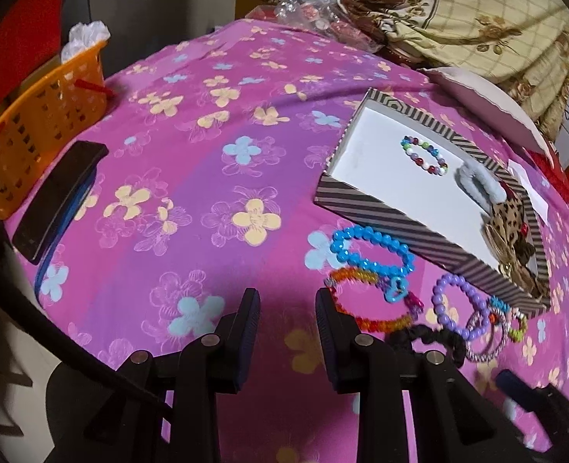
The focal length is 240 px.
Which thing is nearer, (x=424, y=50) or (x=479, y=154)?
(x=479, y=154)

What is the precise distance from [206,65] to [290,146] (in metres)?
0.295

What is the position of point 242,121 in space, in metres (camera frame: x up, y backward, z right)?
(0.129, -0.258, -0.049)

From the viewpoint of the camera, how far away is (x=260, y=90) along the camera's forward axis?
28.4 centimetres

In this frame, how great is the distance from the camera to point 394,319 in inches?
6.46

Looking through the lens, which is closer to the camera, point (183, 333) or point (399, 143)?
point (183, 333)

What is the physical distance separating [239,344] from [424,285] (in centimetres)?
17.5

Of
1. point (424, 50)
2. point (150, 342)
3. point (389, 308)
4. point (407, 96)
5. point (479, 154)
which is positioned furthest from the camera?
point (424, 50)

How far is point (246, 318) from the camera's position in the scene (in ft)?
0.306

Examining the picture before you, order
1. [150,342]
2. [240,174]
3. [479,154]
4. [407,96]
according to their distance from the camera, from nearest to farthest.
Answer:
[150,342] → [240,174] → [479,154] → [407,96]

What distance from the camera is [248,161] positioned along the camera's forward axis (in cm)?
22.8

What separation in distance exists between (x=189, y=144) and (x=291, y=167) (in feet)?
0.374

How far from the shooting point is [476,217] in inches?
9.21

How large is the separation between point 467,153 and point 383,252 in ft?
0.861

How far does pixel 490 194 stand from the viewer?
0.731ft

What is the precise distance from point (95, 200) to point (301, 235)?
0.209 m

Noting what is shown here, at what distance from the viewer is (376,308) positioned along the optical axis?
0.168 m

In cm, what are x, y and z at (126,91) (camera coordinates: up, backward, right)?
(24.9, -30.0, -28.2)

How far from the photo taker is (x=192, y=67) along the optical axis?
1.154ft

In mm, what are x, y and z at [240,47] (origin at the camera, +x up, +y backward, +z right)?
(416, -418, -102)

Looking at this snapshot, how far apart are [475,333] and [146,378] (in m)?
0.238

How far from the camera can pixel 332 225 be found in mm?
202

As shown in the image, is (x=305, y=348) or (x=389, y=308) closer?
(x=305, y=348)
